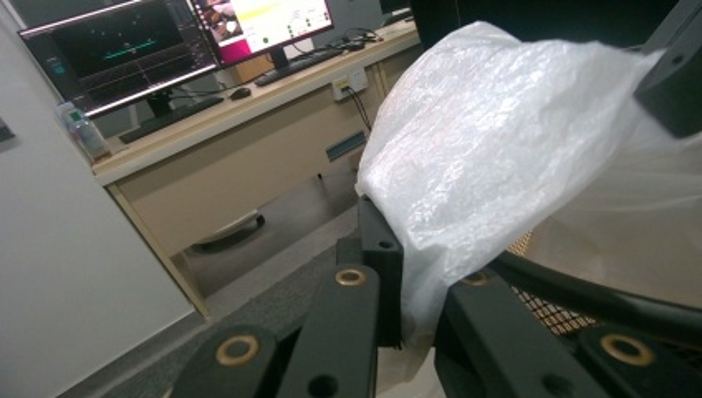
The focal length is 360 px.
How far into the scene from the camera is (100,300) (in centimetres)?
126.1

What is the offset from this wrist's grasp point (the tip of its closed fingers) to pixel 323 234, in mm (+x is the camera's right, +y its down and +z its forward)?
(-150, 168, 1651)

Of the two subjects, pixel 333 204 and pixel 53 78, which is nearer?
pixel 53 78

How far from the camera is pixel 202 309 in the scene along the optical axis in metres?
1.48

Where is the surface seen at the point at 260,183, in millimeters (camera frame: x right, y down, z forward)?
(-380, -65, 1493)

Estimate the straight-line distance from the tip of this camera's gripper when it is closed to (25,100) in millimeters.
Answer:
1331

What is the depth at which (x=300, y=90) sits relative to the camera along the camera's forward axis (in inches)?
56.53

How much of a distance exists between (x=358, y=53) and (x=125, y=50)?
0.95 metres

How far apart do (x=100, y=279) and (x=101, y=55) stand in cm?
86.1

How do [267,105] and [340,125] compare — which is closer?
[267,105]

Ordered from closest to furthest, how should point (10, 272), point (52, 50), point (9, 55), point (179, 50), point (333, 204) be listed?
point (9, 55)
point (10, 272)
point (52, 50)
point (179, 50)
point (333, 204)

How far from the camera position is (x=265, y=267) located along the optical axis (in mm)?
1677

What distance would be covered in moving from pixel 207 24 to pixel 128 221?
0.89 metres

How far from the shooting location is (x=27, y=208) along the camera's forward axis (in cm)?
108.2

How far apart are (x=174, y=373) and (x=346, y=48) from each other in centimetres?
152.8

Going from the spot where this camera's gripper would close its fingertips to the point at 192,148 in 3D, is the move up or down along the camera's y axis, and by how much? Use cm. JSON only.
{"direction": "up", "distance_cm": 19.1}

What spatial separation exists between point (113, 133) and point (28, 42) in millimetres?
572

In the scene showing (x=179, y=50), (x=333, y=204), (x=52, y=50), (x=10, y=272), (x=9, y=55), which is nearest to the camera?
(x=9, y=55)

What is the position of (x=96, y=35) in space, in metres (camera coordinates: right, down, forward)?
(-0.982, -0.626, 1.368)

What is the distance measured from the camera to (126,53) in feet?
4.71

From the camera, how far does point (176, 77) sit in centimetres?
155.0

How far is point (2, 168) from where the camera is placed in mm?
1029

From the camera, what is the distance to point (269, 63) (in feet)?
6.96

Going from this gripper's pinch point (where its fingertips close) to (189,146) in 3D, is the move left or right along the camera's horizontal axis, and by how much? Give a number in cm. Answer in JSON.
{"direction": "left", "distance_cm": 59.4}

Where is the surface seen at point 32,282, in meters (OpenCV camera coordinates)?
(-1.025, 0.268, 1.142)

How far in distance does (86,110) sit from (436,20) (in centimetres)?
141.2

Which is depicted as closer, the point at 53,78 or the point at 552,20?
the point at 552,20
